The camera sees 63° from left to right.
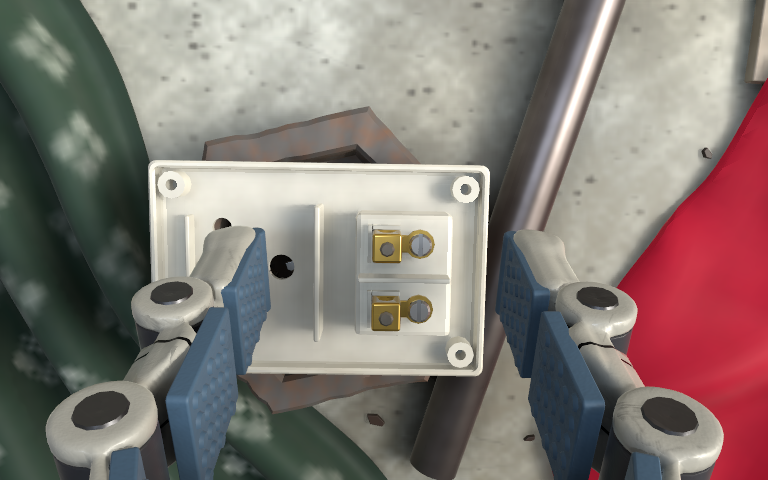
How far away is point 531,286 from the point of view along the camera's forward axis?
4.98 inches

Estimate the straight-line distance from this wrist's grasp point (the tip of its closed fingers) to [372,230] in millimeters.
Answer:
44

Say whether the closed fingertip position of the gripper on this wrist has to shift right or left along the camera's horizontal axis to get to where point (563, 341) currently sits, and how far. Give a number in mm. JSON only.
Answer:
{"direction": "right", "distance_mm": 31}

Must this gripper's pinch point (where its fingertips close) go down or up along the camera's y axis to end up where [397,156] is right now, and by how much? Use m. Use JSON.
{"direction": "up", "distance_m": 0.040}

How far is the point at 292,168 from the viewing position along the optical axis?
0.603 ft

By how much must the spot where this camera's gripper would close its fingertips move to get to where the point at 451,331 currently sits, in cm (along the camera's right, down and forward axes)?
(2.1, 1.4, 5.7)

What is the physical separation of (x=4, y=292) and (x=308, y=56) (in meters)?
0.144

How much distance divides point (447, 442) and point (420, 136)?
11.2 cm

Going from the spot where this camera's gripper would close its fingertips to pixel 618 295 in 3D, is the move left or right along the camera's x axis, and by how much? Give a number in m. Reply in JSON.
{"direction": "right", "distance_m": 0.045}

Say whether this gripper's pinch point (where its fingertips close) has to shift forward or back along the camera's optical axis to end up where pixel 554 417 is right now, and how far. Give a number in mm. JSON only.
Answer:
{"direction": "back", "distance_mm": 29}

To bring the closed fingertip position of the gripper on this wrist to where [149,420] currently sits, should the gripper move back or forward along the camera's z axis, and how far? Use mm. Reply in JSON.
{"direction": "back", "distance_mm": 49}

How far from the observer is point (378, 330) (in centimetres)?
17.2

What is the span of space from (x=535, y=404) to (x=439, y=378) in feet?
0.368

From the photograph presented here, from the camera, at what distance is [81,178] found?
0.683 feet

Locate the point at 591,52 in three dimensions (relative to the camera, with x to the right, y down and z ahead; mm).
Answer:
(69, -62, 209)

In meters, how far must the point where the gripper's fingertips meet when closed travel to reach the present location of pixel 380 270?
0.043

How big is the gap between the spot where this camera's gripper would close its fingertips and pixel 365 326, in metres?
0.046

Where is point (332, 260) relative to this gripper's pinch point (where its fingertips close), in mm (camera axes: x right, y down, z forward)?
(-16, -8, 54)

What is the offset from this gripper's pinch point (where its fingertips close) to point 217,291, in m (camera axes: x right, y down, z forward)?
(-0.033, -0.004, -0.015)

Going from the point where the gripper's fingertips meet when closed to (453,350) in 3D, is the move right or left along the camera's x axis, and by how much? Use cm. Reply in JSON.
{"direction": "right", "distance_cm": 2.1}
